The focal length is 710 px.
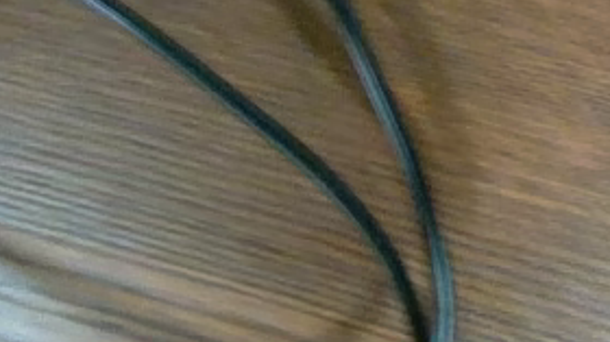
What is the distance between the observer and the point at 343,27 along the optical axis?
0.122 meters

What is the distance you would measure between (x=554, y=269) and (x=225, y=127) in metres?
0.063

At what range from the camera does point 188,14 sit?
129 millimetres

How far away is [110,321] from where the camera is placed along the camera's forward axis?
13.8 cm

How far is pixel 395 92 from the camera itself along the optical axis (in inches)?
4.83

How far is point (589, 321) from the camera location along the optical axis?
0.393 feet

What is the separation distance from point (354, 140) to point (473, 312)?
0.122 feet

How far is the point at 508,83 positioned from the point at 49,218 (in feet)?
0.292

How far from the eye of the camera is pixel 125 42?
13.2cm

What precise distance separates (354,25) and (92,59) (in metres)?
0.049

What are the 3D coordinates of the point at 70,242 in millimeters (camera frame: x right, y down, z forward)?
(-44, 14, 138)

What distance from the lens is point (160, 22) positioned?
0.130m

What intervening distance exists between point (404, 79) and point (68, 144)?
0.210ft

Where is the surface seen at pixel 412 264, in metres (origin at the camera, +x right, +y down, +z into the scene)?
(0.019, 0.017, 0.125)

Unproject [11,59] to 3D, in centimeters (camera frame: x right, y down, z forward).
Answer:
(-5.5, -2.1, 13.7)

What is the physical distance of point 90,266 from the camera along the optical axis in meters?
0.138

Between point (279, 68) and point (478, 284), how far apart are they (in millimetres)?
52

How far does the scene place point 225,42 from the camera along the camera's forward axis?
0.419ft
